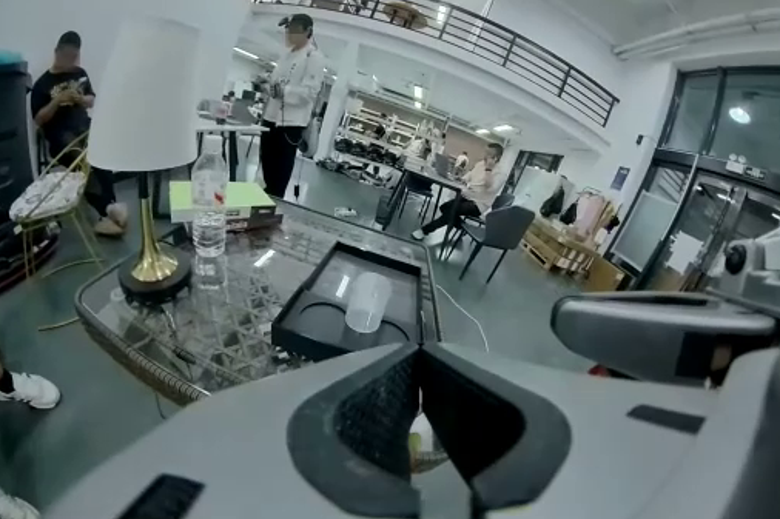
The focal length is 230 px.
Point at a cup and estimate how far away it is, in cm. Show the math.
Location: (372, 288)
Opposite edges: (357, 331), (376, 274)
Apparent size = sqrt((376 - 357)^2 + (331 - 274)^2) = 60 px
True size ≈ 9.1 cm
Distance = focal length * true size / apparent size = 230 * 9.1 / 60 = 34.9 cm
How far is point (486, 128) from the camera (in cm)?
482.6
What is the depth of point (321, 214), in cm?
71.7
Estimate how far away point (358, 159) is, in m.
4.05
